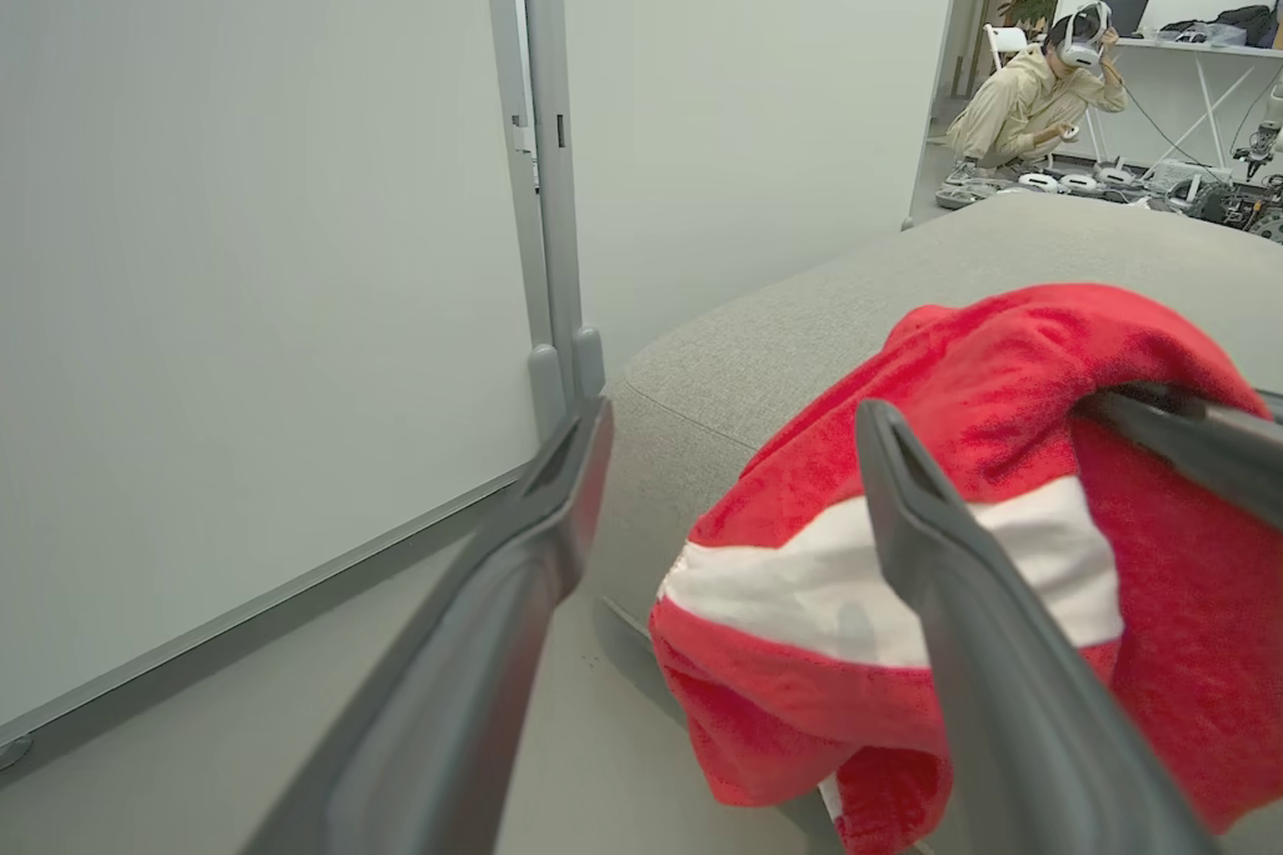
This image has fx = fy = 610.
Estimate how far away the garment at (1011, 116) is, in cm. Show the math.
Real size ~ 64.6 cm
Opposite edges: (955, 150), (1087, 71)
Apparent size = sqrt((1087 - 955)**2 + (150 - 71)**2) = 154 px
Distance from the camera = focal length * real size / apparent size = 610 * 64.6 / 154 = 255.9 cm
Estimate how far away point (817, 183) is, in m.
1.078
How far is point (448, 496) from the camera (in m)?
0.786
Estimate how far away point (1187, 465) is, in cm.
12.6
